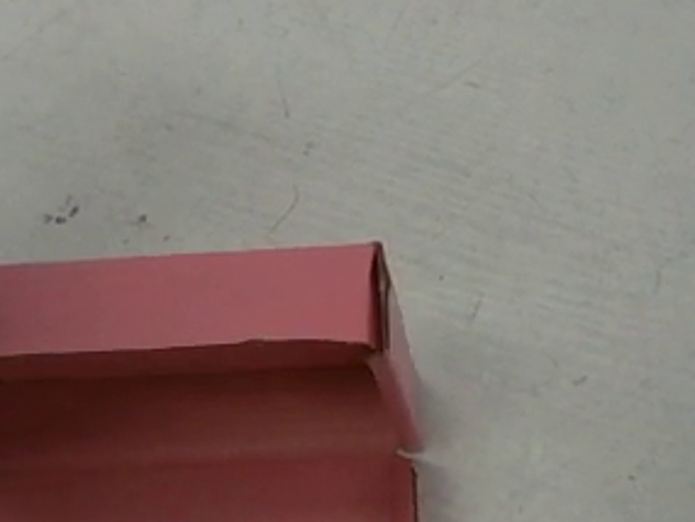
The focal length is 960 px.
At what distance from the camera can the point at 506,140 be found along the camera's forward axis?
291 millimetres

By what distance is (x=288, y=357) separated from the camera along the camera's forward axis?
0.218m

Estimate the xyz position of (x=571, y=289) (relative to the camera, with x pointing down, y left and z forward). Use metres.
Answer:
(0.008, -0.062, 0.264)

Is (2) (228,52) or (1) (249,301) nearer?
(1) (249,301)

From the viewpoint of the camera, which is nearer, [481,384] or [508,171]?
[481,384]

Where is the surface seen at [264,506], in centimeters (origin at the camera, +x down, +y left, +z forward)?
(6.2, 2.1, 25.0)

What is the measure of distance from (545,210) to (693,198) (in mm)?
43

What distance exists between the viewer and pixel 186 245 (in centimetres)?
29.2

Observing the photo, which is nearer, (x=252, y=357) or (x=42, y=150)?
(x=252, y=357)

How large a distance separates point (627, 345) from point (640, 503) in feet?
0.137

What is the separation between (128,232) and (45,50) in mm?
87

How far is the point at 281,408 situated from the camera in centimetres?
26.1

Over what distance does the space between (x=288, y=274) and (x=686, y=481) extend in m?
0.116

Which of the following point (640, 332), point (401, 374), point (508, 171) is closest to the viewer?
point (401, 374)

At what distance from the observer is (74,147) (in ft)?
1.035

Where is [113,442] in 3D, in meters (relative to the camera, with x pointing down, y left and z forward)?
(0.048, 0.062, 0.265)

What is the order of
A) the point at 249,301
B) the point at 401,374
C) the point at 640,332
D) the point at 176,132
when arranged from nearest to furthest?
the point at 249,301 → the point at 401,374 → the point at 640,332 → the point at 176,132

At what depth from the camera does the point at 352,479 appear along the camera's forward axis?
0.249 meters

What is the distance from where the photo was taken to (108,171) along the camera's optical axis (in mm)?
309

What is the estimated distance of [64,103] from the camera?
32.6 centimetres

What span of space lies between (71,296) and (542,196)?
0.141m

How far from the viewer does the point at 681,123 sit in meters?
0.284

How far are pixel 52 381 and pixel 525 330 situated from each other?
132mm
